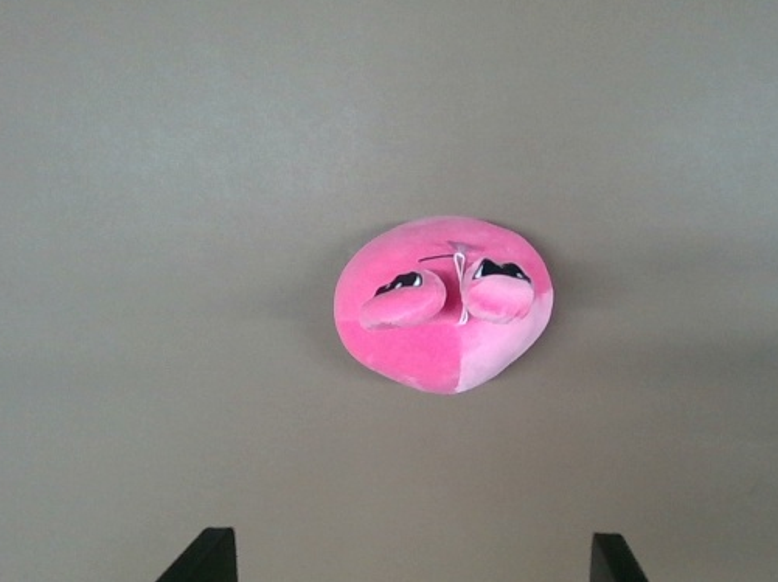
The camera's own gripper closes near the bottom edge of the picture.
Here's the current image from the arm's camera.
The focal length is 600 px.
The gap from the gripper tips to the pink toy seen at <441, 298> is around 10.2 in.
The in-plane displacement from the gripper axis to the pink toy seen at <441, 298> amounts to 0.1 in to the right and 2.8 in up.
